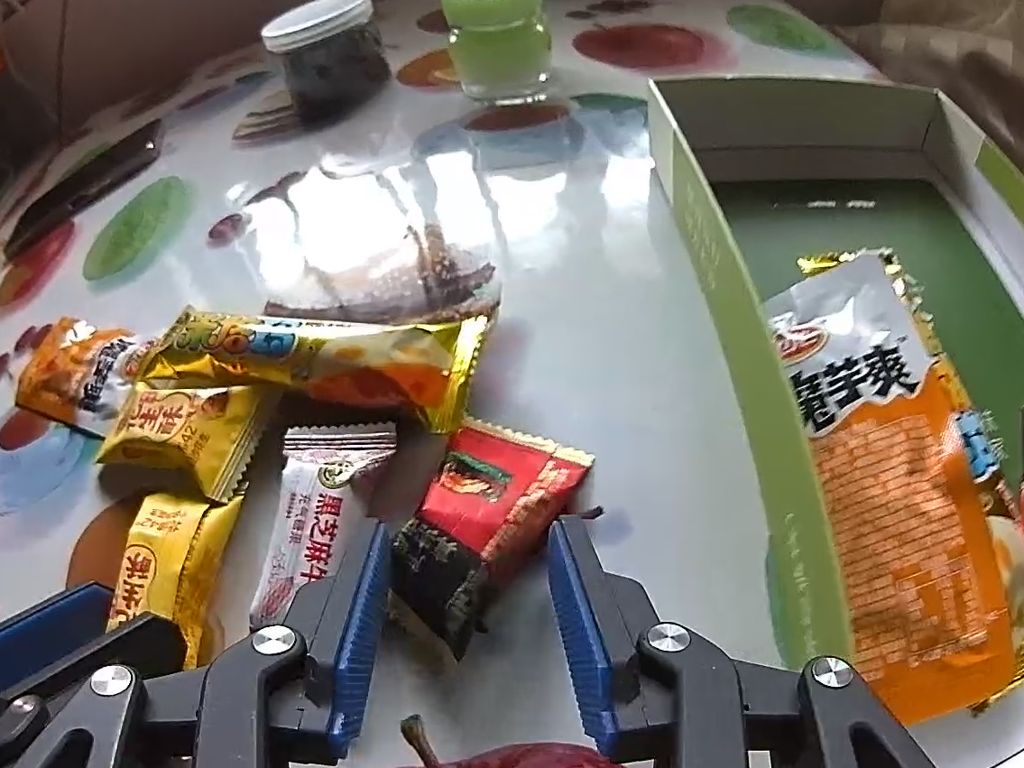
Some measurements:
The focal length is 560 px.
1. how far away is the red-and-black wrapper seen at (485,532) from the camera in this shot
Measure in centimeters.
about 12.4 centimeters
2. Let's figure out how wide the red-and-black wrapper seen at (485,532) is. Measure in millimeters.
about 30 millimeters
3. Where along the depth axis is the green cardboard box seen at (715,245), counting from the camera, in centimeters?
about 13.9 centimeters
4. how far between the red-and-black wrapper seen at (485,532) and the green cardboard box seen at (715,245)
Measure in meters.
about 0.098 meters
